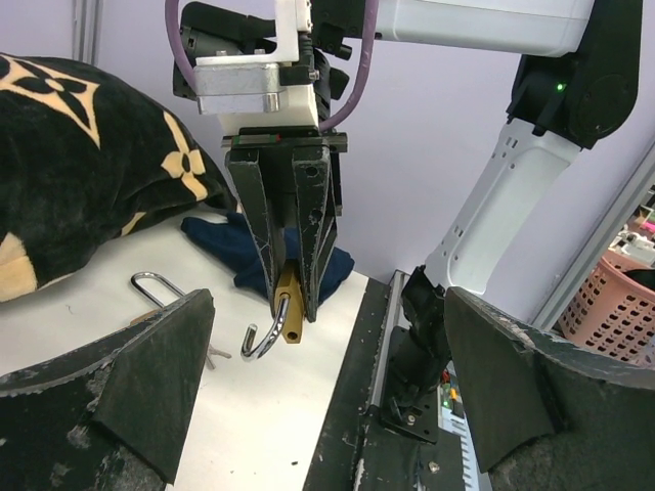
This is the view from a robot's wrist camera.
The scene depth at the surface at (400, 401) is 463 mm.
The scene depth at the surface at (48, 160) is 401 mm.
The scene depth at the surface at (294, 312) is 271 mm.
The scene depth at the surface at (107, 143) is 482 mm.
The scene depth at the surface at (287, 50) is 190 mm.
The scene depth at the surface at (606, 24) is 310 mm.
